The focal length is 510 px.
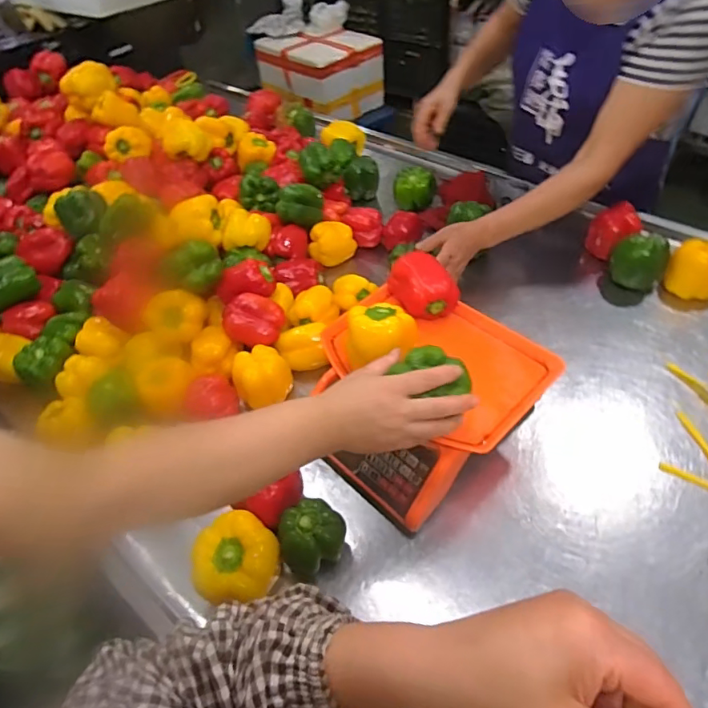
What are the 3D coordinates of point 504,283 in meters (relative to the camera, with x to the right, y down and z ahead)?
(0.344, -0.161, 1.154)

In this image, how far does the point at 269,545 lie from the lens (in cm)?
59.2

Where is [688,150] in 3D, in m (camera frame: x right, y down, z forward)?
(1.501, -0.915, 2.275)

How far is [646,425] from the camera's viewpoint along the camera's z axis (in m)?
0.727

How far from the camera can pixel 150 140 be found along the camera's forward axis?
1.166 meters

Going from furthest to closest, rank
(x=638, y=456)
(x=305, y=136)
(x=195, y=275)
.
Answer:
(x=305, y=136), (x=195, y=275), (x=638, y=456)

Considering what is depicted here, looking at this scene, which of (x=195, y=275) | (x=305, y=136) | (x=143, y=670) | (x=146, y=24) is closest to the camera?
(x=143, y=670)

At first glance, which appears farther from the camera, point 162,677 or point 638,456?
point 638,456

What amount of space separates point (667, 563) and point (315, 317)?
0.600m

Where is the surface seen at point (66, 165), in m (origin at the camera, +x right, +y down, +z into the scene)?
(-0.677, -0.445, 1.195)

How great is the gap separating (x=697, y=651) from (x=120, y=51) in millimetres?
2090

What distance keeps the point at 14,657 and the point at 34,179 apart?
38.60 inches

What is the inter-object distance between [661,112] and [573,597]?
2.876 ft

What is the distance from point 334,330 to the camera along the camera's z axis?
72.1cm

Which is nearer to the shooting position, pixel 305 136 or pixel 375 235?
pixel 375 235

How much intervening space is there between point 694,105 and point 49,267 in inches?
103.97

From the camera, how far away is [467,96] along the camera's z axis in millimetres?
2116

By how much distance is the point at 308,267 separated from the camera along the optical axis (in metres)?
0.943

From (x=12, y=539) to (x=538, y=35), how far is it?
114.2cm

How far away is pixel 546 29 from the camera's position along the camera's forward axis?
939 mm

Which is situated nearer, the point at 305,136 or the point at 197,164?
the point at 197,164

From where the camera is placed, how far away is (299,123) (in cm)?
134.0

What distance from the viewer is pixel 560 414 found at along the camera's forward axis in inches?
29.49
